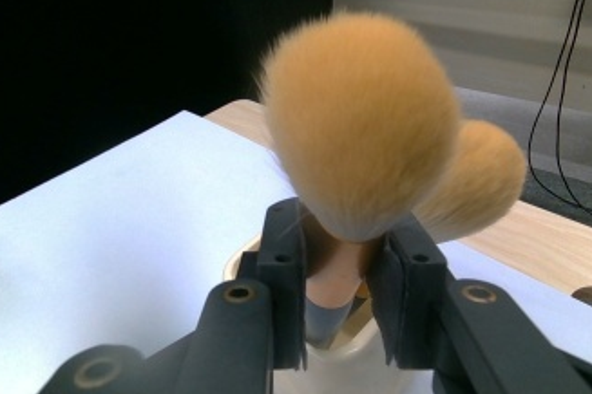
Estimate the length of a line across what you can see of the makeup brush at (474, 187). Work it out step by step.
Real span ≈ 4.4 cm
Edges: (445, 240), (506, 133)
Span in pixels = √((506 − 445)² + (240 − 133)²) = 123 px
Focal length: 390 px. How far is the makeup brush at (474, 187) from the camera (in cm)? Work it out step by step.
Distance from the camera = focal length × real span ÷ span in pixels = 390 × 4.4 ÷ 123 = 14.0 cm
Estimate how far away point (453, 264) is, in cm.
30.7
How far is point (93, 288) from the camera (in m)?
0.34
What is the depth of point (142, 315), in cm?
31.3
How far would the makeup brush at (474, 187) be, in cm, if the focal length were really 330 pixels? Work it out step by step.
Distance from the camera = focal length × real span ÷ span in pixels = 330 × 4.4 ÷ 123 = 11.8 cm
